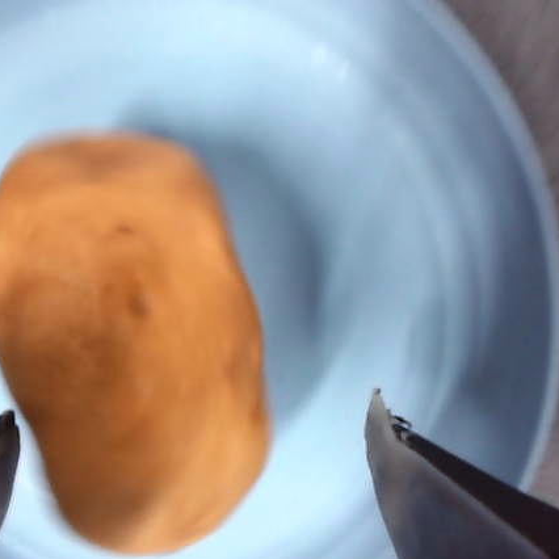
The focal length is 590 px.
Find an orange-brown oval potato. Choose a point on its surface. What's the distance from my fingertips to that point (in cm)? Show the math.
Where the fingertips would meet: at (194, 427), depth: about 13.4 cm
Orange-brown oval potato: at (125, 328), depth: about 11.1 cm
Ahead = object depth - fingertip depth = 11.1 - 13.4 = -2.3 cm
Right of the fingertips: about -1.3 cm
Down from the fingertips: about -2.3 cm
Straight-line distance = sqrt(ahead^2 + right^2 + down^2) = sqrt((-2.3)^2 + (-1.3)^2 + (-2.3)^2) = 3.5 cm
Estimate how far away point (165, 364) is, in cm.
11.2
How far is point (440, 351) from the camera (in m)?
0.155
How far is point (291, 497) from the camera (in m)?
0.166
